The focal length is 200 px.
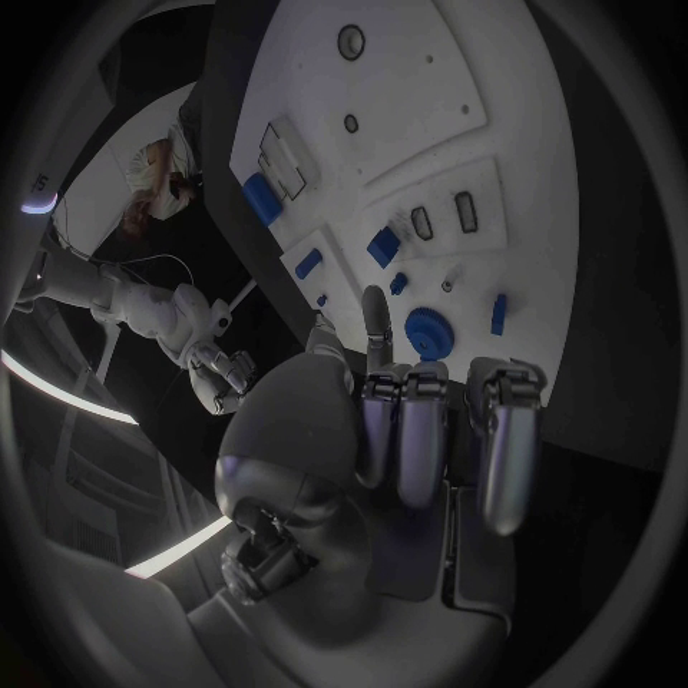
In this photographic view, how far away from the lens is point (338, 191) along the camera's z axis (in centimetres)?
17.6

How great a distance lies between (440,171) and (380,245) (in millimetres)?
67

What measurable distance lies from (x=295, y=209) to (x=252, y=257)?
1.057 feet

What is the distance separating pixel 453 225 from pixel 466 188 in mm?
26

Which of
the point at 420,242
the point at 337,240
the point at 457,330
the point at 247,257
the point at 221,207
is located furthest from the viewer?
the point at 247,257

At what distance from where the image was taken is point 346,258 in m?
0.24

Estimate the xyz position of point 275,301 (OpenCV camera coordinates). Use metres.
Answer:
(-0.225, -0.112, 0.591)

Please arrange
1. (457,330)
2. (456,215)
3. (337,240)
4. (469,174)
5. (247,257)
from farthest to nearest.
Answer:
(247,257) > (337,240) > (457,330) > (456,215) > (469,174)

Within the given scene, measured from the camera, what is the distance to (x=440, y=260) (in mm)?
156

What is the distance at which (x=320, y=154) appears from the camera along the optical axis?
15.6 cm

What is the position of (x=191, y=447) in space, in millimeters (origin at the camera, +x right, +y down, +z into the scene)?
(-924, 488, 882)

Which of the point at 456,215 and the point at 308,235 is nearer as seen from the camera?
the point at 456,215

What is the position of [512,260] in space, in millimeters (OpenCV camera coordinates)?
(123, -51, 108)

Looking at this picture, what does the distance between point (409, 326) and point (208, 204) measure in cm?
61.7

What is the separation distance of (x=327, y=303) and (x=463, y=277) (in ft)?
0.72

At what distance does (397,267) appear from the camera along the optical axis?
19.7 cm

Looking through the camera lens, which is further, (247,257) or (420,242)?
(247,257)

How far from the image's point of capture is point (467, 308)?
166 mm

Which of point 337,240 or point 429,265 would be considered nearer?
point 429,265

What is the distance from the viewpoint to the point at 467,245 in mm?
122

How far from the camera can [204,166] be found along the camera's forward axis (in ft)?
1.04

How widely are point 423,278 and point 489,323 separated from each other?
75 mm

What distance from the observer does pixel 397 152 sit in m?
0.11
